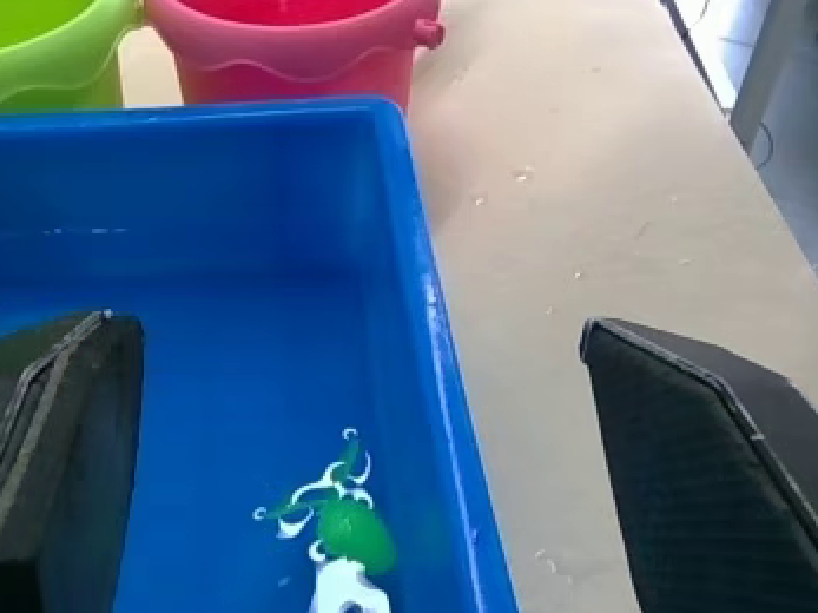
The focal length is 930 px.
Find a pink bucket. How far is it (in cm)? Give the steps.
Position in the image: (333, 27)
Edge pixels: (144, 12), (437, 12)
Size in the image = 437 - 144 = 293 px
Real size ≈ 10.9 cm
Depth = focal length · real size / size in the image = 930 · 10.9 / 293 = 34.6 cm
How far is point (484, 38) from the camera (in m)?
0.509
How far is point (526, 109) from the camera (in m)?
0.456
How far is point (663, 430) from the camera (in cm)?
8.0
